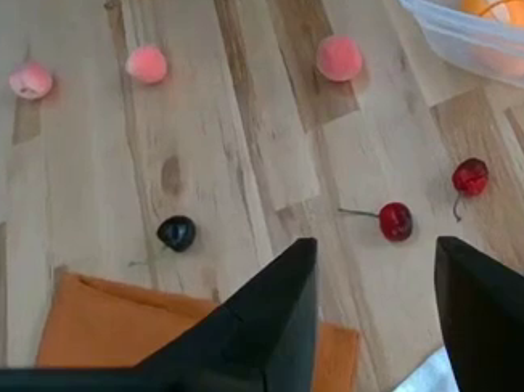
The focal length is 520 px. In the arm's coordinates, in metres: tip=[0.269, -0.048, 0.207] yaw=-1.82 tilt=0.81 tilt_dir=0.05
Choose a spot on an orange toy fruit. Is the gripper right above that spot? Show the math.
Orange toy fruit: pixel (492, 0)
Going straight down, the gripper lands at: (463, 345)
Gap right in the picture ≈ 0.041 m
Gap up in the picture ≈ 0.201 m
Picture right, in the arm's axes = (cos(yaw), sin(yaw)) = (cos(-1.82), sin(-1.82)) = (-0.247, -0.969)
Picture up, in the arm's axes = (-sin(yaw), cos(yaw)) = (0.969, -0.247)
Move = gap right × picture right + gap up × picture up = 0.041 × (-0.247, -0.969) + 0.201 × (0.969, -0.247) = (0.185, -0.089) m
Target = tip + move = (0.269, -0.048) + (0.185, -0.089) = (0.454, -0.137) m
Distance to move = √(0.185² + (-0.089)²) = 0.205 m
Lined up (within 0.02 m)? 0.205 ≥ 0.02, so no
